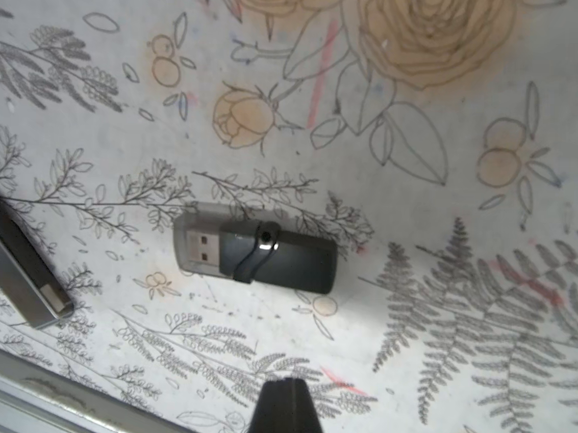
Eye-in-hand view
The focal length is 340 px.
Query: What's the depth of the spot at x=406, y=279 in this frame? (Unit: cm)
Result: The camera is 11 cm from the spot at x=406, y=279.
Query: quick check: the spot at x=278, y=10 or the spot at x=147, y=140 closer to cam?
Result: The spot at x=278, y=10 is in front.
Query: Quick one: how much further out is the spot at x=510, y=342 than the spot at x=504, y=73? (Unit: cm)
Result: 3 cm farther.
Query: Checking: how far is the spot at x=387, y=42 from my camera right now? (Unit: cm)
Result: Roughly 9 cm from the viewpoint.
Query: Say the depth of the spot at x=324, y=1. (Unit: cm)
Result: The camera is 9 cm from the spot at x=324, y=1.
